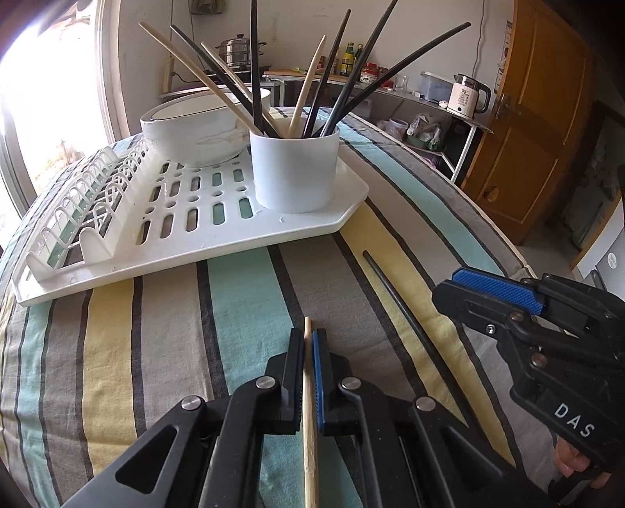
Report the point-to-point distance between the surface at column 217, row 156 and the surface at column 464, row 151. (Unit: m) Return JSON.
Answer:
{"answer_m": 1.321}
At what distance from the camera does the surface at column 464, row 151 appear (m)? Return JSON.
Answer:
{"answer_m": 0.979}
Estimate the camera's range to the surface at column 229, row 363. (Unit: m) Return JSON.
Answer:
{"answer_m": 0.117}
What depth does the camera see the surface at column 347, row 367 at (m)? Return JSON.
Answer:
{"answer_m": 0.091}
